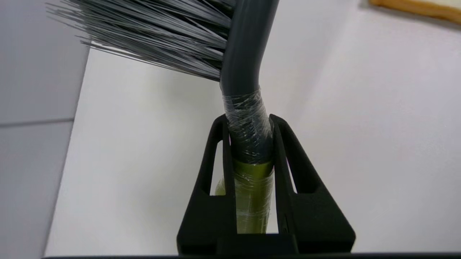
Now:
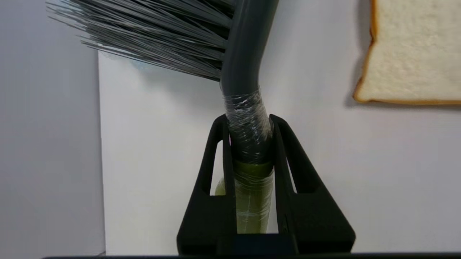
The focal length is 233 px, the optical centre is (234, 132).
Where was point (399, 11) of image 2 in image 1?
out of view
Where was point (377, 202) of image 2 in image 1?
[357, 94]
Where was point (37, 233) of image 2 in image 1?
[13, 70]
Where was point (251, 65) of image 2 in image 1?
on the gripper
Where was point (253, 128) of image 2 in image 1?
on the gripper
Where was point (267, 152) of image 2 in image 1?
on the gripper
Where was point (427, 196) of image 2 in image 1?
[395, 93]
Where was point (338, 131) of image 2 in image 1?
[345, 29]
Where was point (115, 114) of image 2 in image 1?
out of view
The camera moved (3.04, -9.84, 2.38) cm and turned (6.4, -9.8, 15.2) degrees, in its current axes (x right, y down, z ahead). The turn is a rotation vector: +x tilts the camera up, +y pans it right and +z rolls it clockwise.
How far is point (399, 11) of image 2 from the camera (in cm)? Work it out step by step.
In image 1: out of view, so can't triangulate
Estimated depth: about 13.6 cm
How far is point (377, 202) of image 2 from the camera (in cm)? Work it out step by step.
In image 1: (357, 94)
Lens distortion: small
Without the rotation = (357, 94) rotated by (-6.4, 9.8, -15.2) degrees = (397, 78)
Shift in y = 78 - 202 = -124 px
Pixels from centre = 78 - 132 = -54 px
Depth = (focal length * move down - pixels from centre * move ahead) / shift = (233 * (-9.84) - (-54) * 2.38) / (-124) = (-2292.72 - (-128.52)) / (-124) = -2164.2 / (-124) = 17.5 cm
